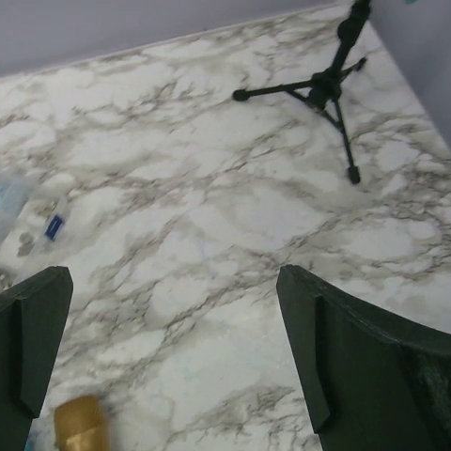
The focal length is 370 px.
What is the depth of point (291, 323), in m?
0.134
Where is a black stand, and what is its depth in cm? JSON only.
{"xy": [324, 84], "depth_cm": 43.3}
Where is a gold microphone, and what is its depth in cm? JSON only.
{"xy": [80, 420], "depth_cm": 33.1}
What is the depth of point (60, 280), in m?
0.137
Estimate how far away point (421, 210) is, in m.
0.442
